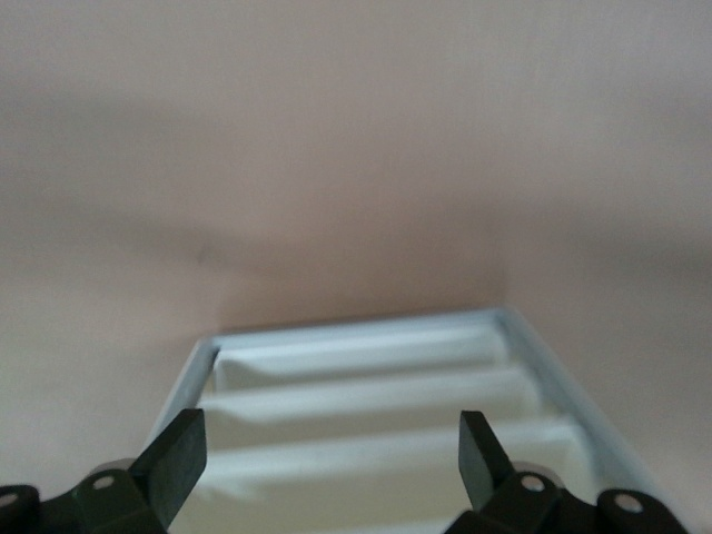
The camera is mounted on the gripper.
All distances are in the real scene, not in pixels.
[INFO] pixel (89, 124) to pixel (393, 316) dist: 0.290 metres
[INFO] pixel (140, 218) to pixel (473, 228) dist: 0.278 metres
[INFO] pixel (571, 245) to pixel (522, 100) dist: 0.134 metres
